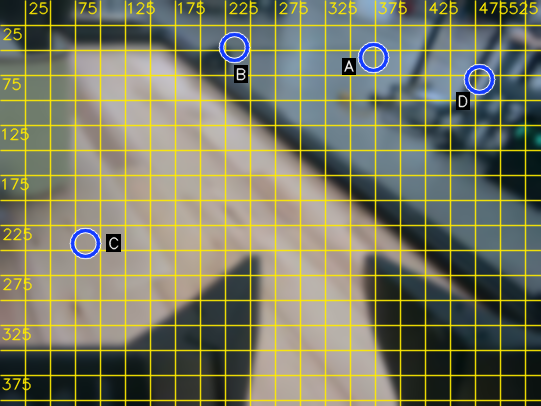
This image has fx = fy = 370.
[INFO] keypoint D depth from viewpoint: 3.16m
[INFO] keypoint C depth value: 0.30m
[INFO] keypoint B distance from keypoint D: 2.26m
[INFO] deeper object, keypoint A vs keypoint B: Keypoint A
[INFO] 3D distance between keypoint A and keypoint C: 4.54m
